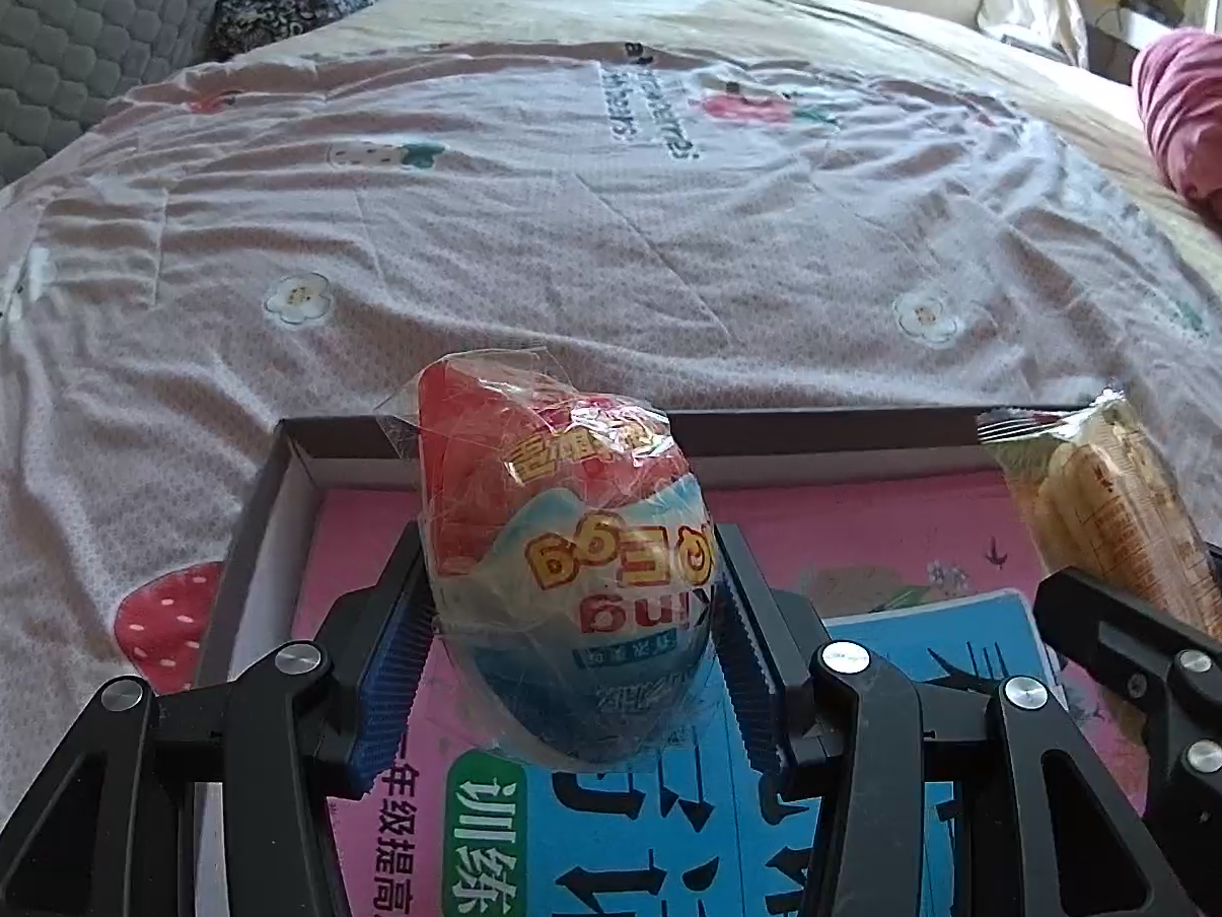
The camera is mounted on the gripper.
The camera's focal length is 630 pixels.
**Figure out whether the strawberry-print sheet @ (264, 239) or the round snack @ (568, 528) is nearer the camera. Use a full sentence.**
Comparing how far the round snack @ (568, 528) and the strawberry-print sheet @ (264, 239) are from the camera, the nearer is the round snack.

**need width of the round snack @ (568, 528)
(Unit: inches) Use a full sentence.**
The physical width of the round snack @ (568, 528) comes out to 1.8 inches.

